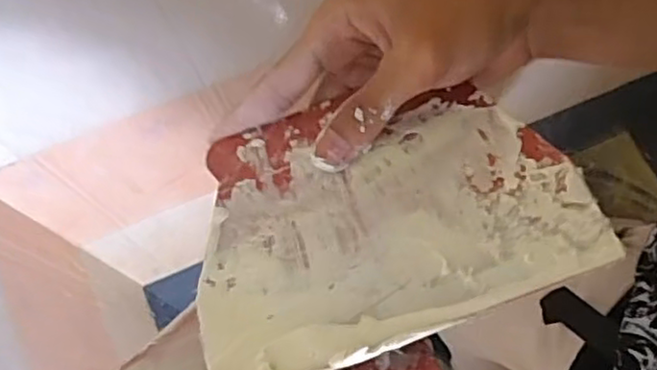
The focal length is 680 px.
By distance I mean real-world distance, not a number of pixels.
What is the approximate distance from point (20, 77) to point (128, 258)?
494 mm

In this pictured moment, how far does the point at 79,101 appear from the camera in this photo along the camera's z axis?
696 mm

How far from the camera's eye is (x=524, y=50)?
0.335 meters

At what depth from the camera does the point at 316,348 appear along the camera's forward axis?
0.274 m

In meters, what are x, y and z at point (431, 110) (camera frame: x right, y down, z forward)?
(0.049, -0.035, 0.322)

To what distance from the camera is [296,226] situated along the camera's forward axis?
0.307m

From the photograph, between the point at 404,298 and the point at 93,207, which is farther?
the point at 93,207

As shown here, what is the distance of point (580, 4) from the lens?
0.320 m

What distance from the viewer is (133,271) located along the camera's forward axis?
1126 millimetres

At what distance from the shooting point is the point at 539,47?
0.340 meters

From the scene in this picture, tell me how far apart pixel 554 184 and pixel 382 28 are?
105 millimetres

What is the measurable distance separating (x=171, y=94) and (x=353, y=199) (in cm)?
48.0

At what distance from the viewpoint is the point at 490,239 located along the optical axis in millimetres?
277

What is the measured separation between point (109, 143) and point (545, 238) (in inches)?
23.78

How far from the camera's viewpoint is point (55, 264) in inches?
33.35

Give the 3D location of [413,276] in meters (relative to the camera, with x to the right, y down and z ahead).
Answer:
(0.036, 0.038, 0.279)

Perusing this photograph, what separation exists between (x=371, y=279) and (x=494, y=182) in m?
0.068

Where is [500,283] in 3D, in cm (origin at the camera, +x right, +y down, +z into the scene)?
(6.9, 3.9, 26.5)

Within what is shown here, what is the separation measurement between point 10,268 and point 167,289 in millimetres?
608

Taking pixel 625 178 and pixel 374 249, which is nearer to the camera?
pixel 374 249

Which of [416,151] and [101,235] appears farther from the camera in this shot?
[101,235]

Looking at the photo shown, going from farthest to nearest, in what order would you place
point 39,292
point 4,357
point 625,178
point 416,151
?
1. point 625,178
2. point 39,292
3. point 4,357
4. point 416,151

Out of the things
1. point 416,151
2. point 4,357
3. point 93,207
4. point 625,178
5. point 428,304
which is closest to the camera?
point 428,304
